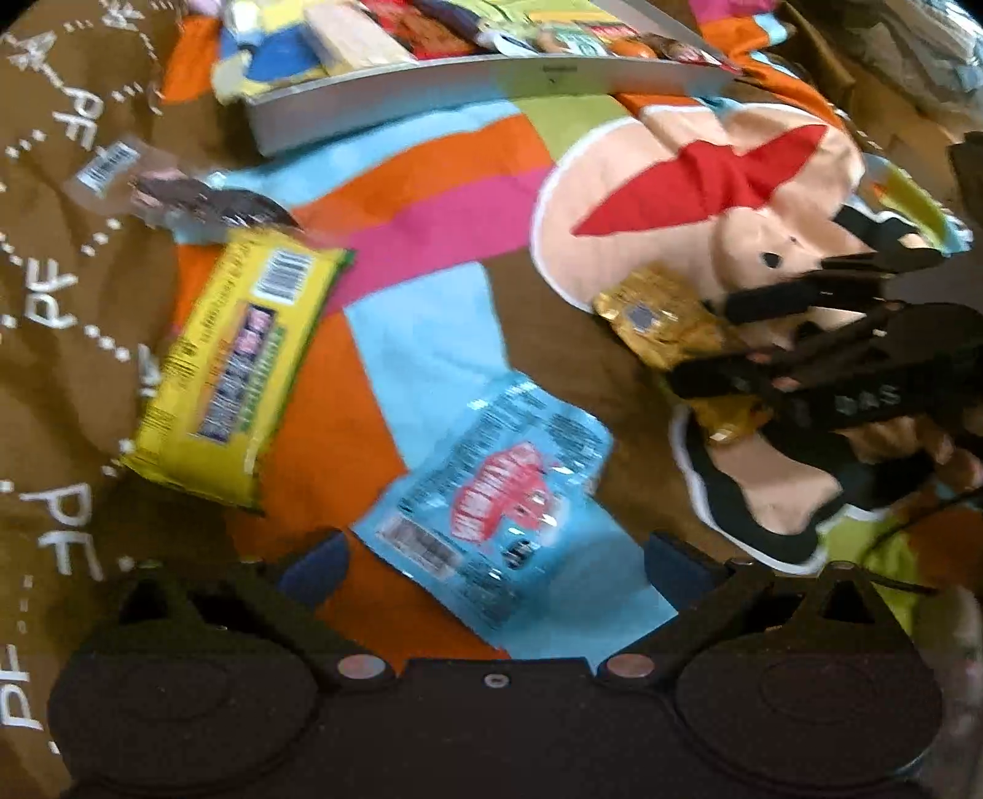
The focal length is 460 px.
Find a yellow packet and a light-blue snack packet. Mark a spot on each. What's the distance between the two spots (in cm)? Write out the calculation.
Yellow packet: at (233, 369), depth ≈ 13.9 cm
Light-blue snack packet: at (498, 517), depth ≈ 15.3 cm
Difference across the image ≈ 10.4 cm
Depth difference = 15.3 - 13.9 = 1.4 cm
Distance = sqrt(difference across the image^2 + depth difference^2) = sqrt(10.4^2 + 1.4^2) = 10.5 cm
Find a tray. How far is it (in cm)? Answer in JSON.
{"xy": [491, 80], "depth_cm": 19.5}
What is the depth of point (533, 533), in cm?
15.3
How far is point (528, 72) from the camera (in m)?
0.197
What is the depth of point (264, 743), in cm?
4.0
